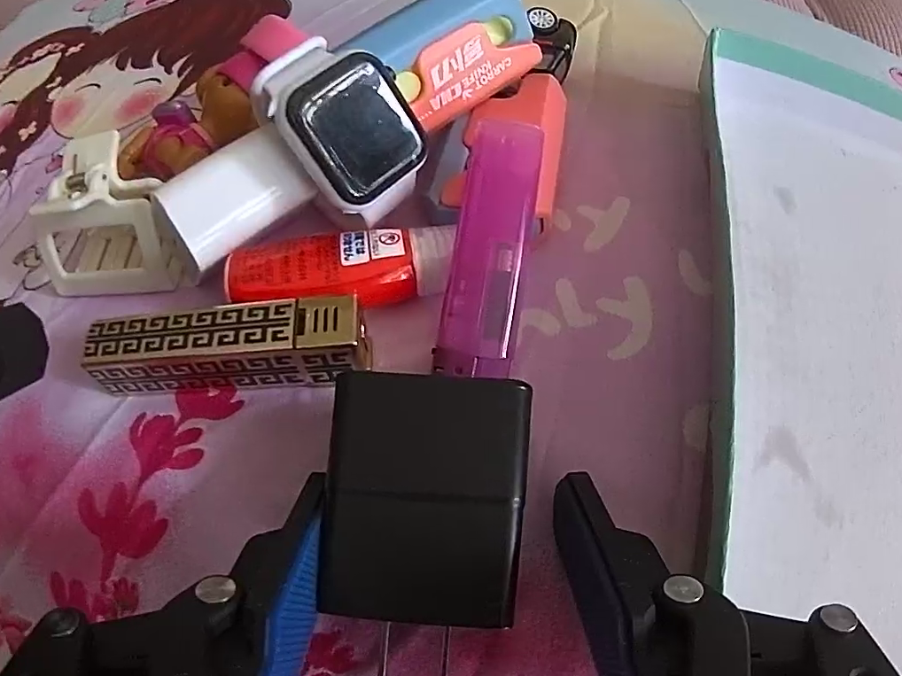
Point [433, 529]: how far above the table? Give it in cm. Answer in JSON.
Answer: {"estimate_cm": 2.2}
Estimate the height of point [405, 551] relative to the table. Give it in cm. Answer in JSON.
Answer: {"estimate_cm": 2.1}
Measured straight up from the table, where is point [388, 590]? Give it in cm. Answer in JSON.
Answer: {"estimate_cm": 1.9}
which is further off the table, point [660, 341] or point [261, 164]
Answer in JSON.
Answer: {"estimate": "point [261, 164]"}
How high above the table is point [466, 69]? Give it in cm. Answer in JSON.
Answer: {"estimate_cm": 3.5}
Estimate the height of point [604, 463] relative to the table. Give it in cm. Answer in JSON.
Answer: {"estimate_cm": 0.0}
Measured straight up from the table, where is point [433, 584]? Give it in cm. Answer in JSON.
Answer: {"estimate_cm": 1.9}
